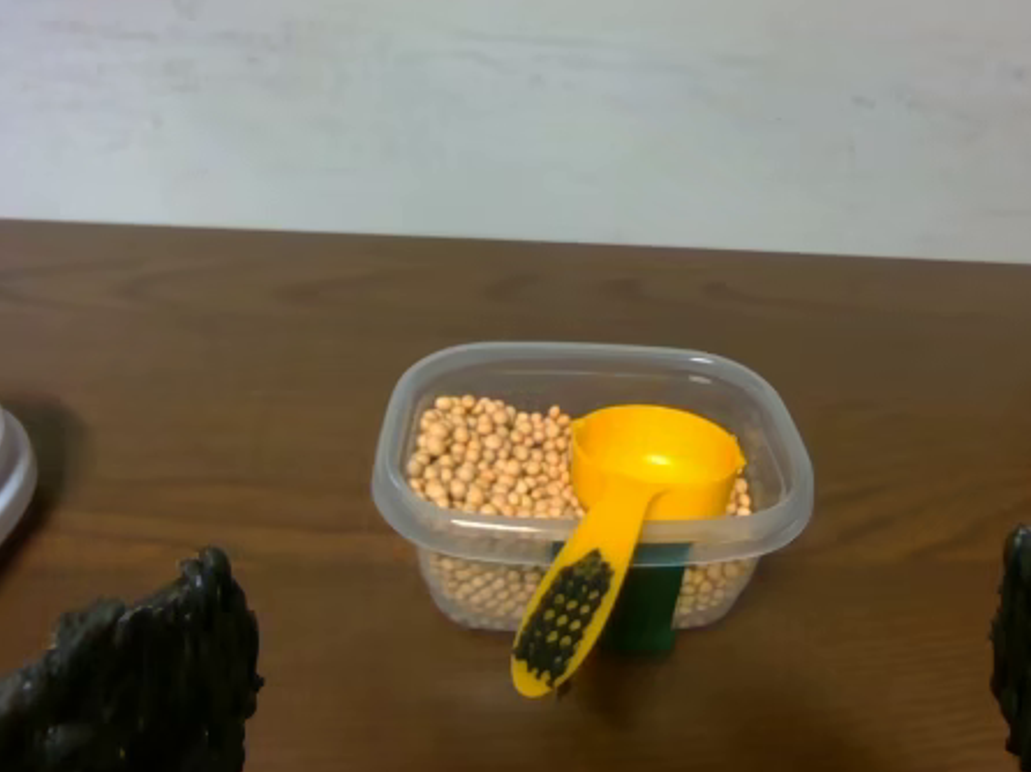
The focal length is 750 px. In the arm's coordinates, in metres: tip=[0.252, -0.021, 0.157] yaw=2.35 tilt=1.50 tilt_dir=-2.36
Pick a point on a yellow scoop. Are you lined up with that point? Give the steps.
Yellow scoop: pixel (657, 458)
Spot straight below the gripper: below the image
Offset right in the image ~ 0.026 m
Offset up in the image ~ 0.178 m
Image right, in the arm's axes = (cos(yaw), sin(yaw)) = (cos(2.35), sin(2.35)) = (-0.703, 0.711)
Image up, in the arm's axes = (-sin(yaw), cos(yaw)) = (-0.711, -0.703)
Move = offset right * image right + offset up * image up = 0.026 * (-0.703, 0.711) + 0.178 * (-0.711, -0.703) = (-0.145, -0.107) m
Target = tip + move = (0.252, -0.021) + (-0.145, -0.107) = (0.107, -0.128) m
Length of the move = sqrt((-0.145)**2 + (-0.107)**2) = 0.180 m
Lined up (within 0.02 m)? 0.180 >= 0.02, so no
